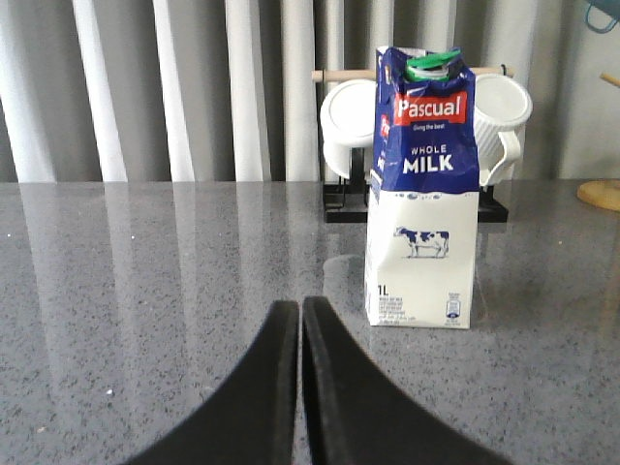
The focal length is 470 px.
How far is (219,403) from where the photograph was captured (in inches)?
2.80

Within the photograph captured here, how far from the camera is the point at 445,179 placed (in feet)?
1.055

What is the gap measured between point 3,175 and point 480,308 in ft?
2.602

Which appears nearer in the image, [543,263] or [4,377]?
[4,377]

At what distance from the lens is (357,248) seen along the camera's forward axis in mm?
511

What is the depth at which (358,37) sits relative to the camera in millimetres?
725

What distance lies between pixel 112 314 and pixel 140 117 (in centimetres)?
46.1

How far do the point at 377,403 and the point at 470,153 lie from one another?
0.279m

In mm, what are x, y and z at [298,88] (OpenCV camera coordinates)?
(-18, -188, 731)

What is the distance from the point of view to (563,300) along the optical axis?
400 millimetres

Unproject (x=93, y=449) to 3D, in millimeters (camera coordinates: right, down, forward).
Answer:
(-117, 129, 259)

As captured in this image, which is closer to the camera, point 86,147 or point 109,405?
point 109,405

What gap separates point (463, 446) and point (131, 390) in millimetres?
287

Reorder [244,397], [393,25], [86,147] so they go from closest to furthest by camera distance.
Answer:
1. [244,397]
2. [393,25]
3. [86,147]

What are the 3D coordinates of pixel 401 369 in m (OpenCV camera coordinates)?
(0.061, 0.105, 0.318)

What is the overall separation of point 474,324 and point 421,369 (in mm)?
75

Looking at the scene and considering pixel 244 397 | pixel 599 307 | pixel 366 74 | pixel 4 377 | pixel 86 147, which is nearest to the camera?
pixel 244 397

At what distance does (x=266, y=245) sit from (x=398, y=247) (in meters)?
0.214

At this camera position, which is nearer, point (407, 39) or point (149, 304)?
point (149, 304)

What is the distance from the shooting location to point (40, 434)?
0.881 ft

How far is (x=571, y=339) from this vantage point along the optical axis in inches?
13.63

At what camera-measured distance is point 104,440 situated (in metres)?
0.264

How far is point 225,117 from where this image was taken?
78.2 cm
